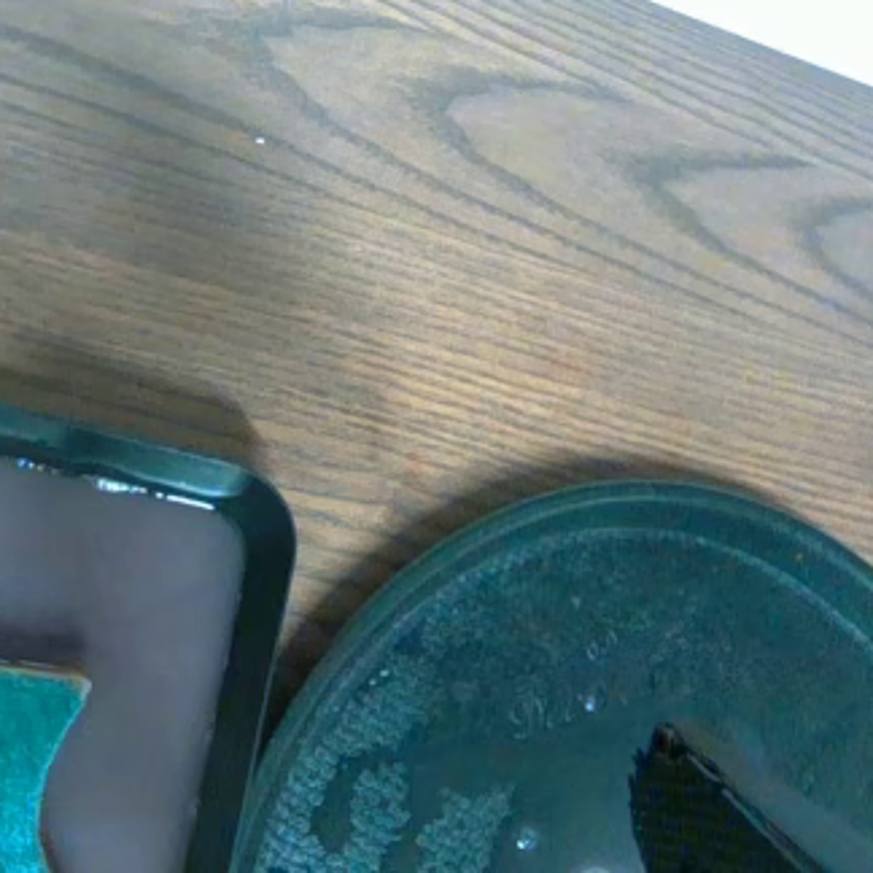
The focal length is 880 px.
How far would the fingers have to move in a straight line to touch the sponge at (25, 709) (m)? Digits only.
0.185
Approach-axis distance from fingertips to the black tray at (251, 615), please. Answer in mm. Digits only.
172
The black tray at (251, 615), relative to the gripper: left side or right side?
left
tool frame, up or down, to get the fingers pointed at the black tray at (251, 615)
down
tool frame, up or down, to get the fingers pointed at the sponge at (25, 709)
down
